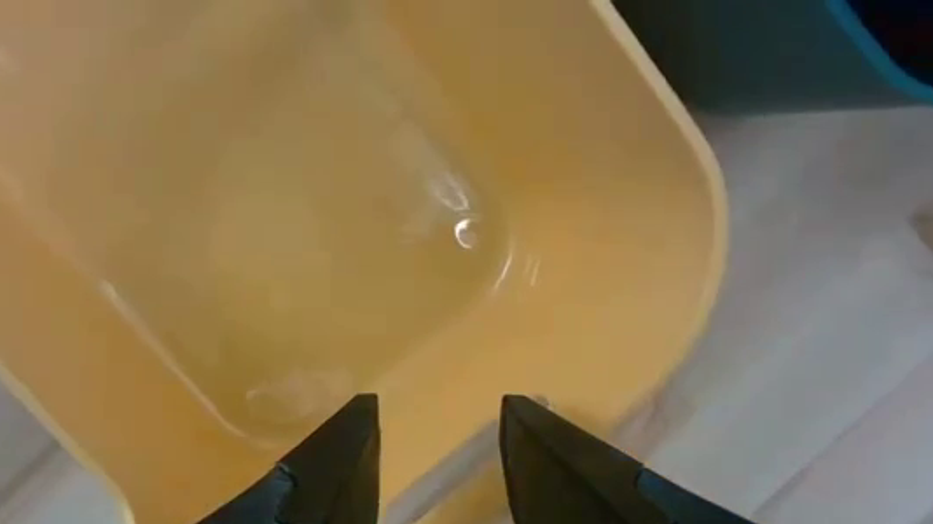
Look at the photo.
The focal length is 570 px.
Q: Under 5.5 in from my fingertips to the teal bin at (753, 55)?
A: yes
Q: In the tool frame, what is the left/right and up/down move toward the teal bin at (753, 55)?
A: right 2.8 in and up 2.7 in
